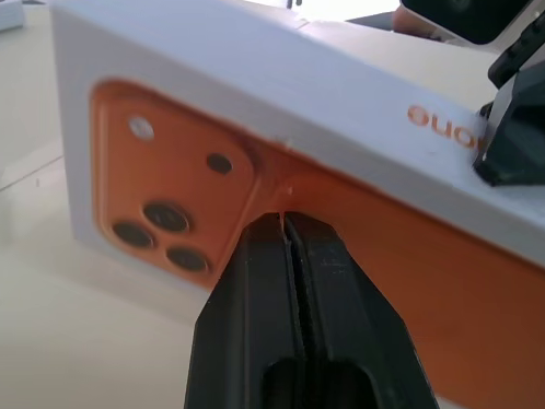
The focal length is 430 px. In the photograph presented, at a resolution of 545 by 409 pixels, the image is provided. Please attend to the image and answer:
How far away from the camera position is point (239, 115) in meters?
0.092

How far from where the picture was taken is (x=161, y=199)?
0.379ft

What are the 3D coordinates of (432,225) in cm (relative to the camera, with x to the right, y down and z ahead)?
(3.4, 0.5, 9.6)

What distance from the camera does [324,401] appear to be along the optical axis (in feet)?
0.200

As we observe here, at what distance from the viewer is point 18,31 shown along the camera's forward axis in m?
0.494

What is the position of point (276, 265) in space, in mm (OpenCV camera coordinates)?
(1, 10, 71)

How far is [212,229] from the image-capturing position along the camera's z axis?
11.7 centimetres

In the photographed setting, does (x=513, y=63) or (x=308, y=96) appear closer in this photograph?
(x=308, y=96)

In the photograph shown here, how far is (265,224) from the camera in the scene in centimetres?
8.7

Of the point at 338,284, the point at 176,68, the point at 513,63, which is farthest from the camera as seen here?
the point at 513,63

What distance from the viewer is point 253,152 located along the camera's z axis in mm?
97

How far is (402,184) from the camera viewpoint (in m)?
0.091

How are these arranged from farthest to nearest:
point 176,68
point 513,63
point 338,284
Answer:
1. point 513,63
2. point 176,68
3. point 338,284

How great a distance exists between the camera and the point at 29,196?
0.811ft

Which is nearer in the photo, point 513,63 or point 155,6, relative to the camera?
point 155,6

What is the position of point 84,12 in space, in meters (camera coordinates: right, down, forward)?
(-0.040, -0.041, 0.088)

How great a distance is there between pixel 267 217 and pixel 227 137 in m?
0.020

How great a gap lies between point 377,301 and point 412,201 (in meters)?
0.033

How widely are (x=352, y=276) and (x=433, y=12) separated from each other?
5.19 inches

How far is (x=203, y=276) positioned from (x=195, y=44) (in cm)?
6.9

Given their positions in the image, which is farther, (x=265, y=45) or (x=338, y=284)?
(x=265, y=45)

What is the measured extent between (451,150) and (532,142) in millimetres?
17

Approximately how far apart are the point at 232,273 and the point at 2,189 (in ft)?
0.784
